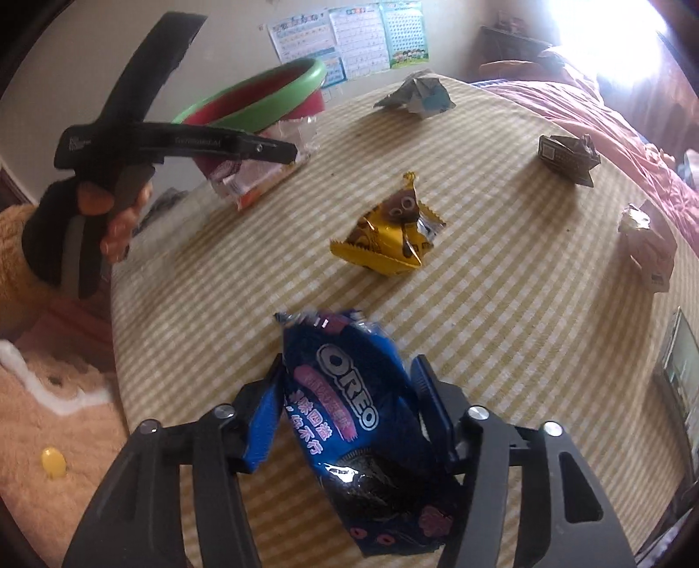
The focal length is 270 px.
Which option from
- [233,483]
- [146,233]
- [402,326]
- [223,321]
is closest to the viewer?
[233,483]

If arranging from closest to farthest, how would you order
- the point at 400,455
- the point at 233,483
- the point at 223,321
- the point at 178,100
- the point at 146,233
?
the point at 233,483
the point at 400,455
the point at 223,321
the point at 146,233
the point at 178,100

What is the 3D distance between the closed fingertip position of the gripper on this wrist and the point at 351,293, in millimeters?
45

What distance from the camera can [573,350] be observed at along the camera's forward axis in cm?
11.1

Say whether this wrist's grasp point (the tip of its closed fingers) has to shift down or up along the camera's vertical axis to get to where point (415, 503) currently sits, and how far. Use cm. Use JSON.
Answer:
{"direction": "down", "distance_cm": 3.9}

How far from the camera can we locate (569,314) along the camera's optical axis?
120 millimetres

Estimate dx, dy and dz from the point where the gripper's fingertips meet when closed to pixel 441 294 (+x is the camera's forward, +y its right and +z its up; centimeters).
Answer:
(1.4, 5.0, 3.7)

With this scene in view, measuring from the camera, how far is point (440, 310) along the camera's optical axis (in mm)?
139

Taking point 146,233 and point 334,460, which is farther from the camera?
point 146,233

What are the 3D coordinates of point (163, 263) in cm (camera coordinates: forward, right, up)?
(20.4, -17.2, 2.9)

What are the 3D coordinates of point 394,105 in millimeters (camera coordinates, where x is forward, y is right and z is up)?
(244, 50, 211)

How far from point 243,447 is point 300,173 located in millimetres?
213

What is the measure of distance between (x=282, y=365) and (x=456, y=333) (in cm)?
8.7

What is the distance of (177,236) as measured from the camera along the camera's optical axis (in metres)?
0.217

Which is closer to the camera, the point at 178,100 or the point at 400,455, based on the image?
the point at 400,455

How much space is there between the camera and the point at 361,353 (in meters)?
0.098

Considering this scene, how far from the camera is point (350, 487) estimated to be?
79 mm

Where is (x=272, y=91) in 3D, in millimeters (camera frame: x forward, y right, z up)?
(357, -136, 356)

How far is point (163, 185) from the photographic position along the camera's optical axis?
1.278m

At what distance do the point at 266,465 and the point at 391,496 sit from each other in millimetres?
74

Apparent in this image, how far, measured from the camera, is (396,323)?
0.461 feet

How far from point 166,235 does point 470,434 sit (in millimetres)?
291

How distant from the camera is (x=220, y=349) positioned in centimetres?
15.2

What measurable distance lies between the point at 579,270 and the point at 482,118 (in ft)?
0.654

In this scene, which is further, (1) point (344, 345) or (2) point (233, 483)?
(1) point (344, 345)

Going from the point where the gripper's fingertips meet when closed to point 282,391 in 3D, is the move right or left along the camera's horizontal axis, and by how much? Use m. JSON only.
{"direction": "left", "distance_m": 0.028}

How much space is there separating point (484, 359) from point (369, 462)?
3.06 inches
